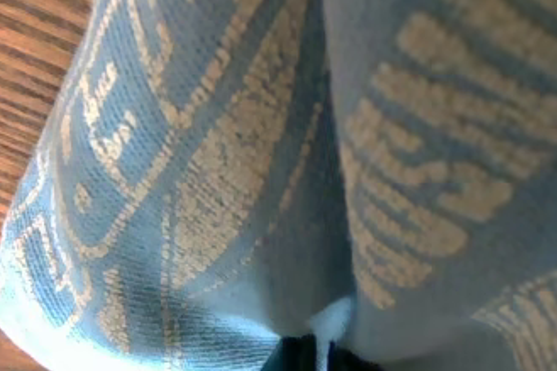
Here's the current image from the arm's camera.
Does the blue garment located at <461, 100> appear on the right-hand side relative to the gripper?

Yes

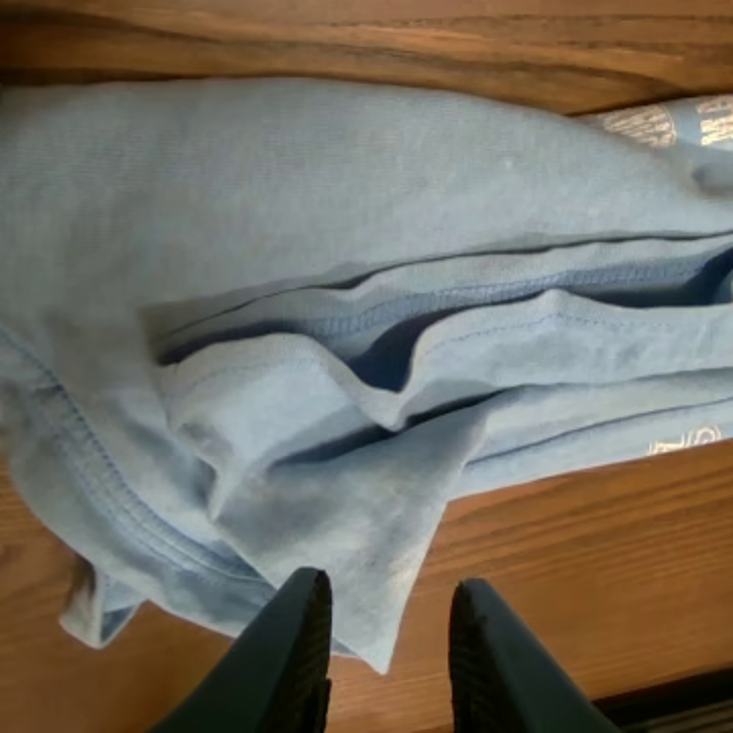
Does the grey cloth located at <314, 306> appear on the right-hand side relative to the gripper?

No

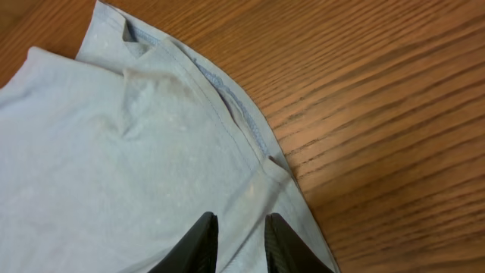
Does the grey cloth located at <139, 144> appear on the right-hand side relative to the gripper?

No

